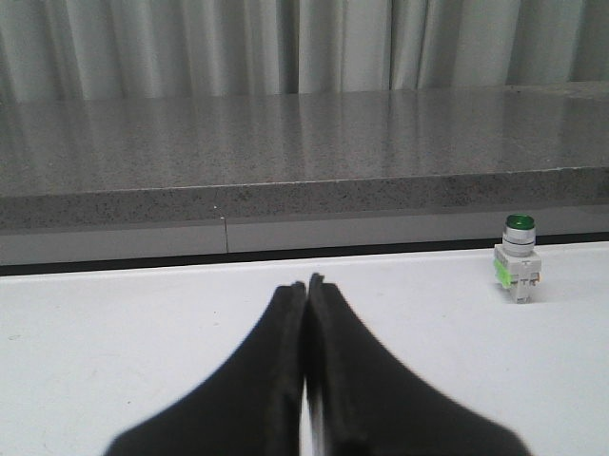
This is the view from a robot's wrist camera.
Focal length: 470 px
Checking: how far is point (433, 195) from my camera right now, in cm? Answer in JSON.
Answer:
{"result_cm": 51.2}
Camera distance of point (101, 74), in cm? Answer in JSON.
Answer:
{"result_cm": 103.5}
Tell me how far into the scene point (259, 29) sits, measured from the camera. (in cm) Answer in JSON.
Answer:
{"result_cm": 101.2}
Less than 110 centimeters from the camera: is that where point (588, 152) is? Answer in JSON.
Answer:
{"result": true}
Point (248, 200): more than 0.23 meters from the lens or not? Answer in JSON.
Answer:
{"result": true}
